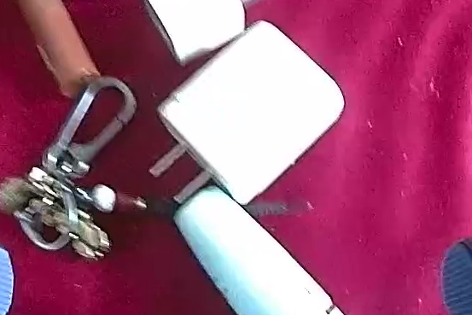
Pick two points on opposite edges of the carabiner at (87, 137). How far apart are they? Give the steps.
True span ≈ 4.4 cm
Endpoints: (65, 176), (120, 80)
Apparent span = √((120 − 65)² + (176 − 80)²) = 111 px
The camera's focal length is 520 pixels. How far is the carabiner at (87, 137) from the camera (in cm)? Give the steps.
Depth = focal length × true span ÷ apparent span = 520 × 4.4 ÷ 111 = 20.6 cm
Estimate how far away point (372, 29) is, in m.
0.214
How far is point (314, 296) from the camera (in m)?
0.153
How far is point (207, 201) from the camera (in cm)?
16.9
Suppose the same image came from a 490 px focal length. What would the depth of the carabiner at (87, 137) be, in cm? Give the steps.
Depth = focal length × true span ÷ apparent span = 490 × 4.4 ÷ 111 = 19.4 cm
